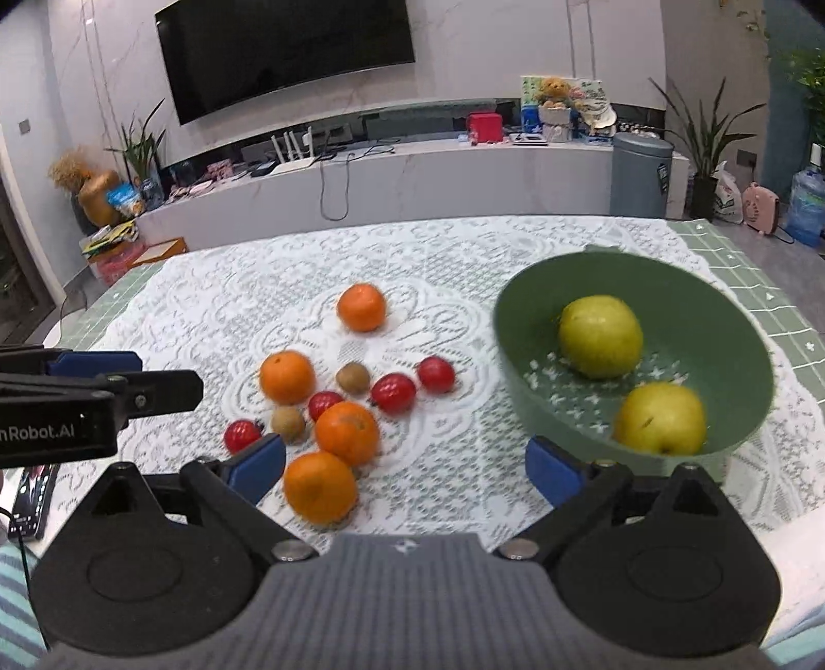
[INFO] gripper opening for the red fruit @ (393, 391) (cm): 3.1
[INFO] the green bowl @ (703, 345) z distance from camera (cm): 23.9
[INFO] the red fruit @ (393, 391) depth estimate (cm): 28.0
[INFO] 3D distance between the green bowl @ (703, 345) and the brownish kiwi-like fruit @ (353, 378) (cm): 28.2
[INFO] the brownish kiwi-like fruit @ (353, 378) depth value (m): 0.301
